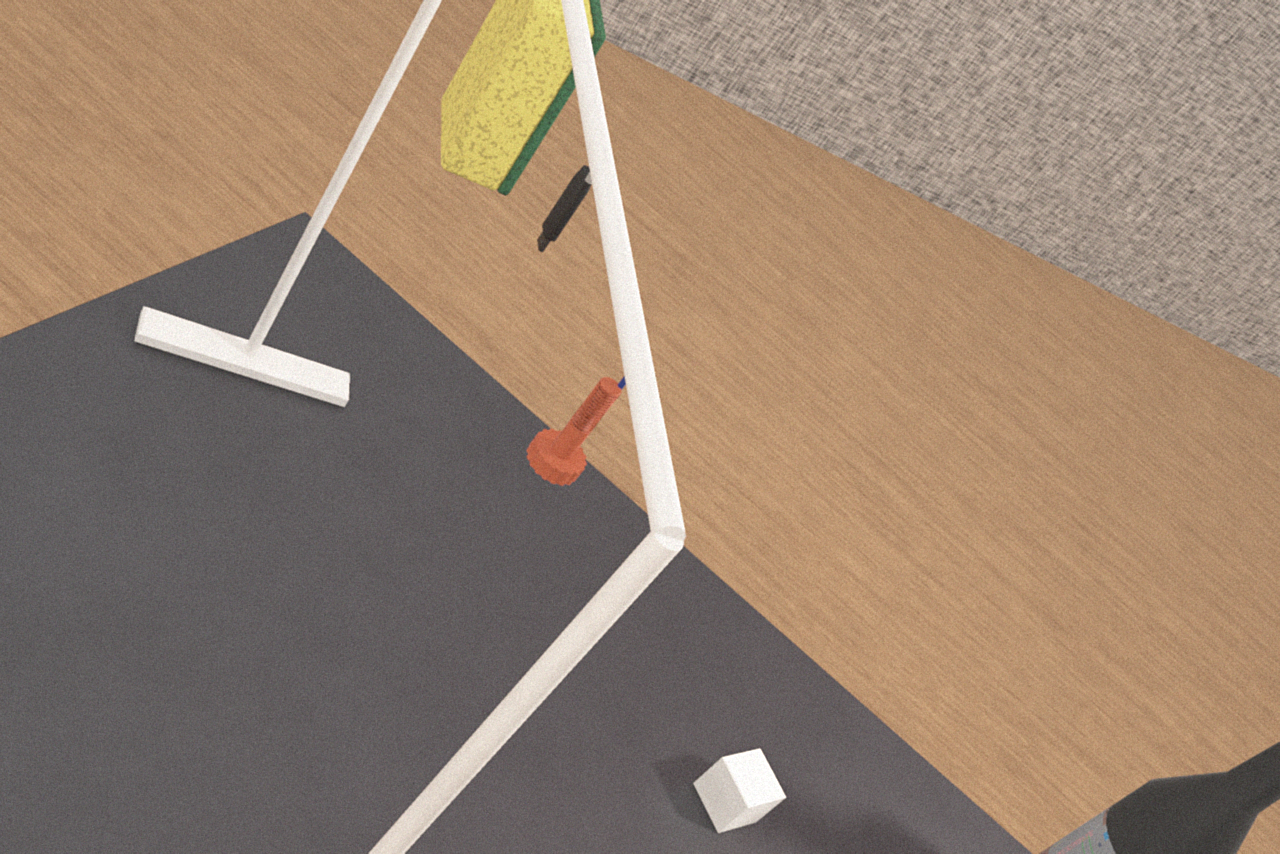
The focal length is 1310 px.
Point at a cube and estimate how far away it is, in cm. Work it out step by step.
Position in the image: (739, 790)
Endpoints: (705, 806), (772, 773)
Span in the image = sqrt((772 - 705)^2 + (806 - 773)^2) = 75 px
Real span ≈ 5.4 cm
Distance = focal length * real span / span in the image = 1310 * 5.4 / 75 = 94.3 cm
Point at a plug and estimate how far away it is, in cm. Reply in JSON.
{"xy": [564, 208], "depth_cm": 49.5}
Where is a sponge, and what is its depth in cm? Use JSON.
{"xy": [510, 90], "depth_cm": 63.3}
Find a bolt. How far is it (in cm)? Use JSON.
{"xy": [564, 446], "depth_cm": 42.2}
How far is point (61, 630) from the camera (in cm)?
76.5
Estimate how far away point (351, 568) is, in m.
0.914
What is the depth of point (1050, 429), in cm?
330.6
